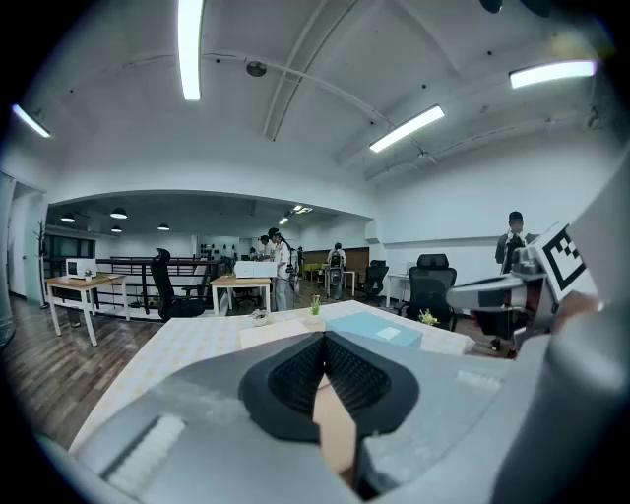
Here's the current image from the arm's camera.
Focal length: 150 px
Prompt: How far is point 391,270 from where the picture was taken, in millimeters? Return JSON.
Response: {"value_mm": 3381}

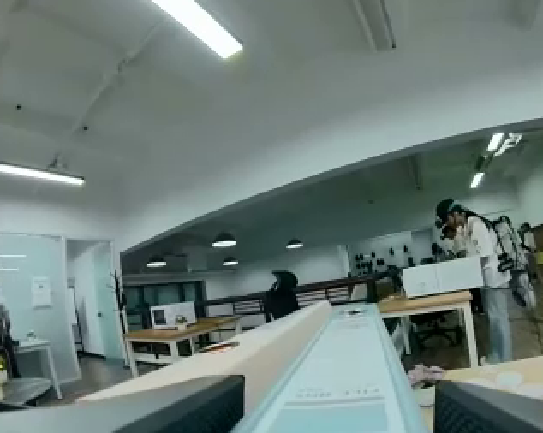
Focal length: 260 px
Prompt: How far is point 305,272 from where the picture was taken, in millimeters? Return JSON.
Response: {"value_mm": 5327}

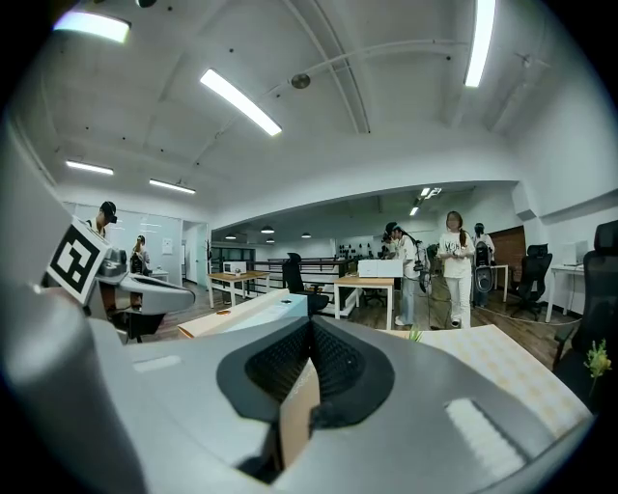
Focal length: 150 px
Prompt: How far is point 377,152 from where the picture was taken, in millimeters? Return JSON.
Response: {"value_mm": 2140}

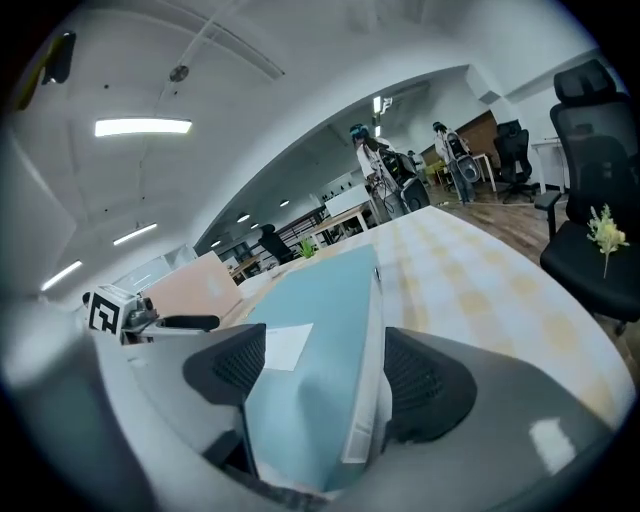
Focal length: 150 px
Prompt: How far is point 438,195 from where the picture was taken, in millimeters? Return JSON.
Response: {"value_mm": 3171}

